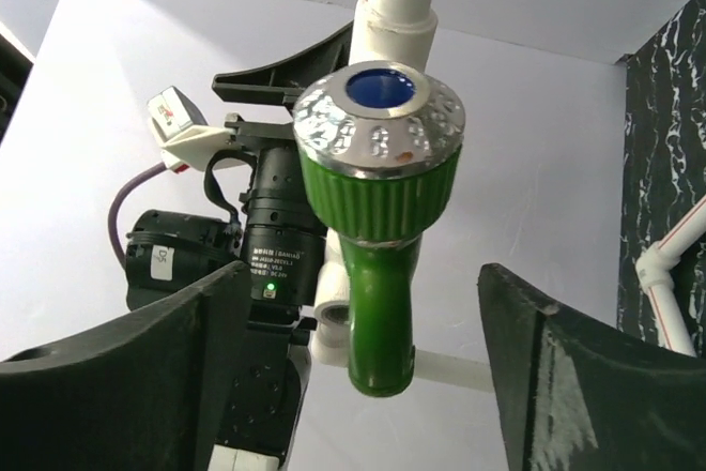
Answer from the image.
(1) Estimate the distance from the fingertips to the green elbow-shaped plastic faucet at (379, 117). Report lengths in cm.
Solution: 6.8 cm
